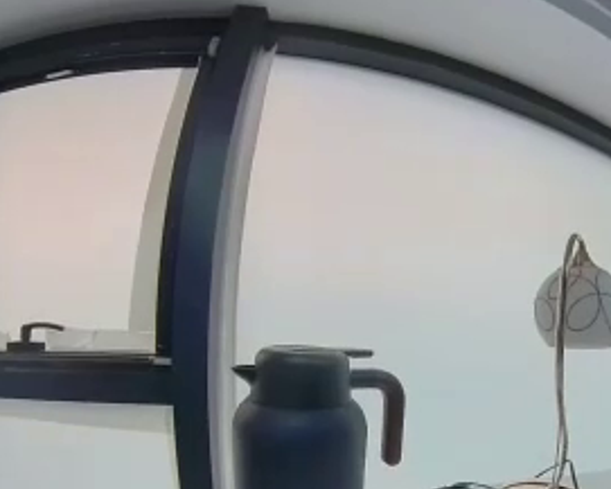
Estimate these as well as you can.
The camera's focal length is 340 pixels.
Which is nearer in depth, the jug at 296,463 or the spot at 589,478?
A: the spot at 589,478
B: the jug at 296,463
B
Farther one, the spot at 314,165 or the spot at 388,406?
A: the spot at 314,165
B: the spot at 388,406
A
For this image, determine the depth of the spot at 501,165.
A: 497 mm
B: 279 mm
C: 886 mm
D: 157 mm
C
Tell me the distance from the viewpoint to the spot at 192,420.
A: 653 mm
B: 1015 mm
A
How far is the spot at 192,345 away from the jug at 296,463?
A: 768 mm
B: 488 mm
B
Is the spot at 603,154 less than 1800 mm from the camera?
A: Yes
B: No
A
Depth of the spot at 192,345 from the viewer?
A: 203 mm
B: 110 mm
C: 689 mm
D: 374 mm
C
